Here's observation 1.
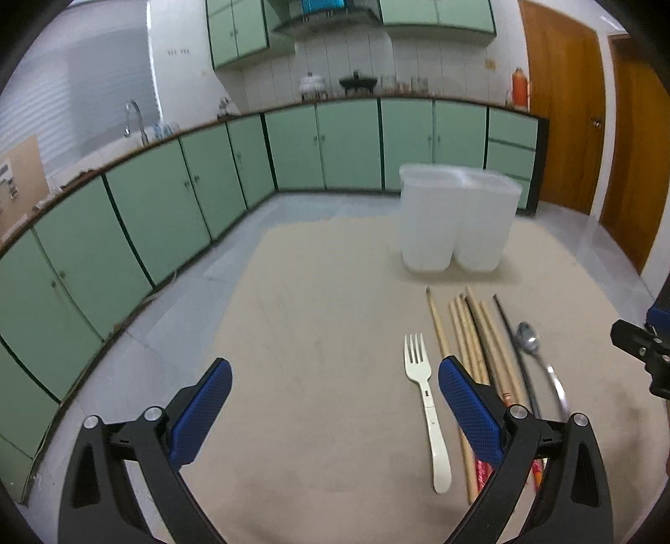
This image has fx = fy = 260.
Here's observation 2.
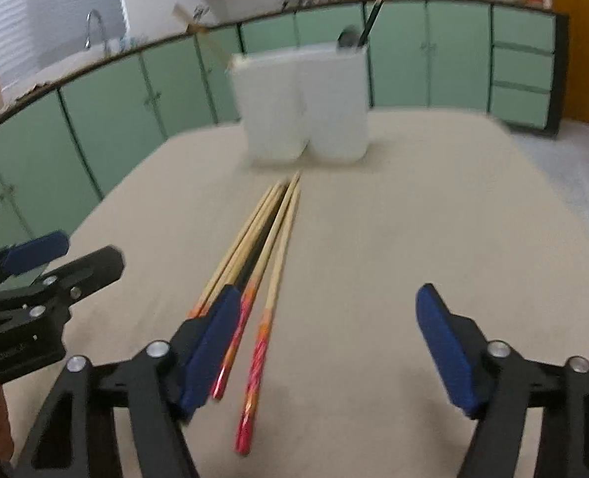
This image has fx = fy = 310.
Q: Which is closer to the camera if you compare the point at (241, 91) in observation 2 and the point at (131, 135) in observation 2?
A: the point at (241, 91) in observation 2
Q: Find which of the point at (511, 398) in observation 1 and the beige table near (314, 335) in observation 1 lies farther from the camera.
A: The beige table near (314, 335) in observation 1 is further.
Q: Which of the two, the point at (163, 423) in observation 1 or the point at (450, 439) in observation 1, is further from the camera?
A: The point at (450, 439) in observation 1 lies farther out.
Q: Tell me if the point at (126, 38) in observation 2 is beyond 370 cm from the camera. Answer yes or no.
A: no
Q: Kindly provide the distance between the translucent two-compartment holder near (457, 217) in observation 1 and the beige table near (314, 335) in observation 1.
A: The distance is about 21.0 cm.
